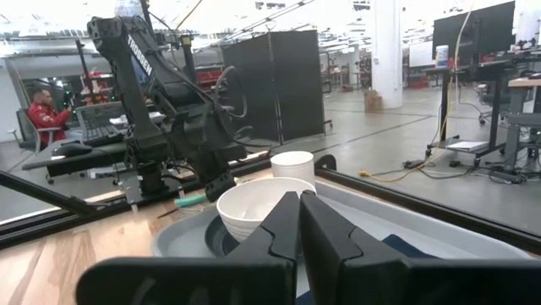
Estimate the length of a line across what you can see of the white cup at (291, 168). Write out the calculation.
True span ≈ 8.3 cm
Edge pixels: (271, 168), (314, 168)
Span in the image = 314 − 271 = 43 px
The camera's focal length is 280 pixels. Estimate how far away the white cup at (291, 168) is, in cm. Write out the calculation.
Distance = focal length × true span ÷ span in the image = 280 × 8.3 ÷ 43 = 54.0 cm
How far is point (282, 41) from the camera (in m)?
3.832
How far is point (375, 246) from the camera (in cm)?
6.3
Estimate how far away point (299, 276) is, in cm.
35.3
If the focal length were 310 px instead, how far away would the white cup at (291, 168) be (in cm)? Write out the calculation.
Distance = focal length × true span ÷ span in the image = 310 × 8.3 ÷ 43 = 59.8 cm
